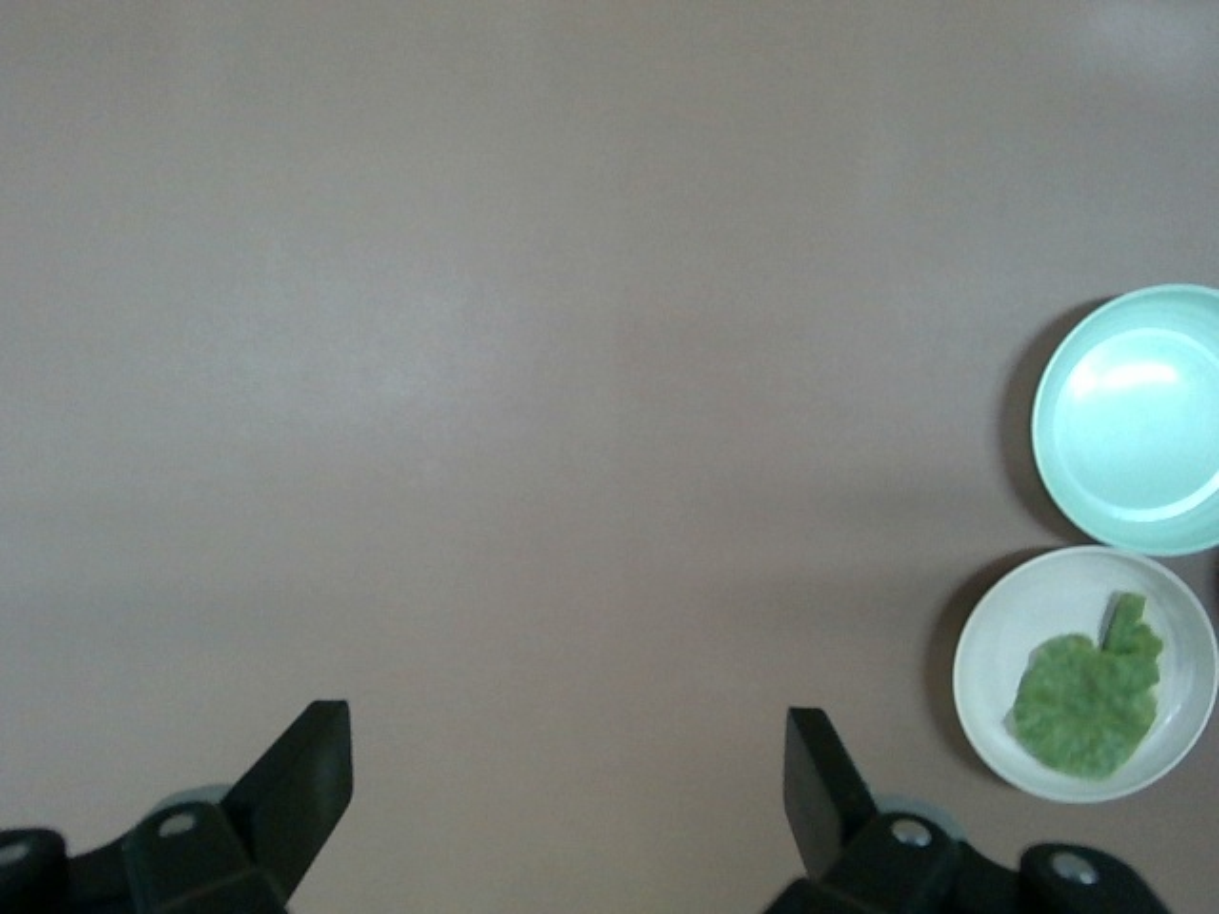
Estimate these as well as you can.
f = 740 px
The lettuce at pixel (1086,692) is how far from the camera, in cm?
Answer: The camera is 57 cm from the lettuce at pixel (1086,692).
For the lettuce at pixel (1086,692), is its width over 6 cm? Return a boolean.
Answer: true
